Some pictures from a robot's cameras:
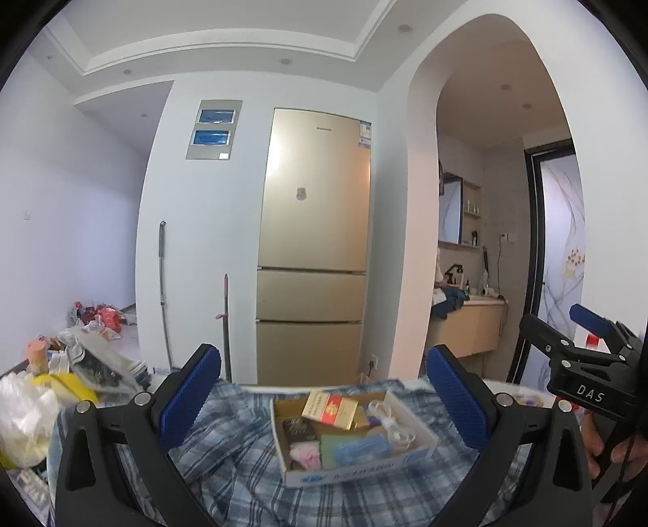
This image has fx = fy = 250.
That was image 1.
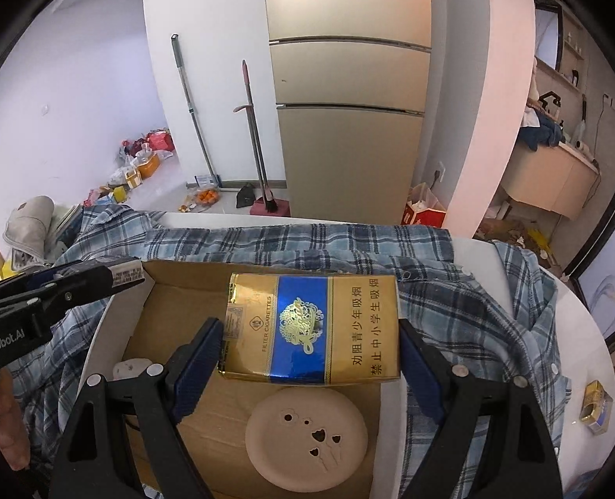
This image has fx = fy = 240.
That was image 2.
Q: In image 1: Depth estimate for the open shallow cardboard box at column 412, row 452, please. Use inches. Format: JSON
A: {"value_in": 11.1}
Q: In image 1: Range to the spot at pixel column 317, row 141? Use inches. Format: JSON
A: {"value_in": 44.2}
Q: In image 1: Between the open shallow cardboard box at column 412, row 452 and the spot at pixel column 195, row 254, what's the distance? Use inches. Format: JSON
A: {"value_in": 64.3}
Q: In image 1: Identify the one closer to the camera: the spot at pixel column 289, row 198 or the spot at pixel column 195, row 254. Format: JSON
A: {"value": "spot at pixel column 289, row 198"}
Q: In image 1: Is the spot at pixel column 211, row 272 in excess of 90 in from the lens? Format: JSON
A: {"value": false}
